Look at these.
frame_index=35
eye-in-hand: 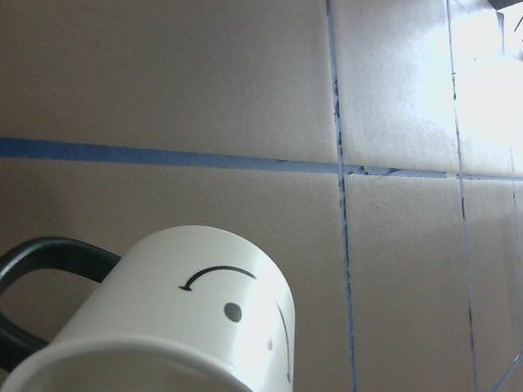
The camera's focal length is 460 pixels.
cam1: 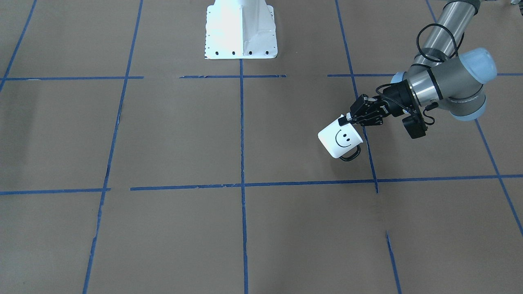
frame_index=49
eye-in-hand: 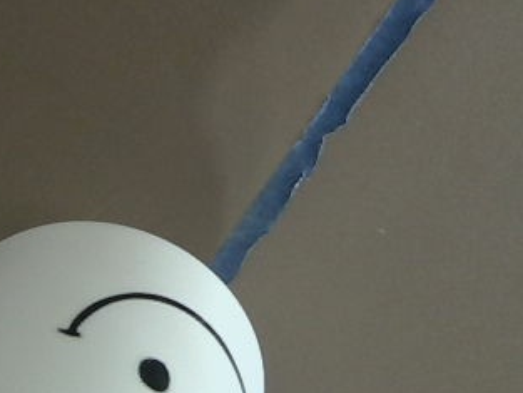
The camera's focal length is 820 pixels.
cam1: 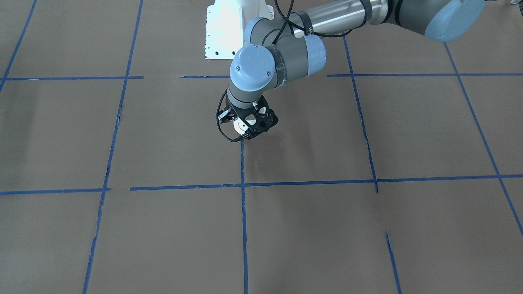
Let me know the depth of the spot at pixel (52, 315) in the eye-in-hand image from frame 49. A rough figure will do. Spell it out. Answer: One hundred forty-two millimetres.
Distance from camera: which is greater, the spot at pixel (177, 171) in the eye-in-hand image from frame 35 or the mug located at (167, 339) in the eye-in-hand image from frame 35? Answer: The spot at pixel (177, 171) in the eye-in-hand image from frame 35.
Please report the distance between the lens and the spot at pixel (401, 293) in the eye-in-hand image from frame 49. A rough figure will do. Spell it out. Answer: Two hundred sixty-six millimetres.
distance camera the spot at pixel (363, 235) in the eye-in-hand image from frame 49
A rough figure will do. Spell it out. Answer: Two hundred fifty-eight millimetres.
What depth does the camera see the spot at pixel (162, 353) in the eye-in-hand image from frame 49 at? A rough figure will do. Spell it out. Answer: One hundred forty-four millimetres.
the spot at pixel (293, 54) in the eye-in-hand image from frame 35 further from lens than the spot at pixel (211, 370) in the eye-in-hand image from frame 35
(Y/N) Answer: Y.
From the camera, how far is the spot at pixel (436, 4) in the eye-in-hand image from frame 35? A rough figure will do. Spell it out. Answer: Six hundred eighty-five millimetres.
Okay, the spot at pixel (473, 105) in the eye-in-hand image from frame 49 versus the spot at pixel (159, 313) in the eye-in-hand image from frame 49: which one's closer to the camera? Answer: The spot at pixel (159, 313) in the eye-in-hand image from frame 49.
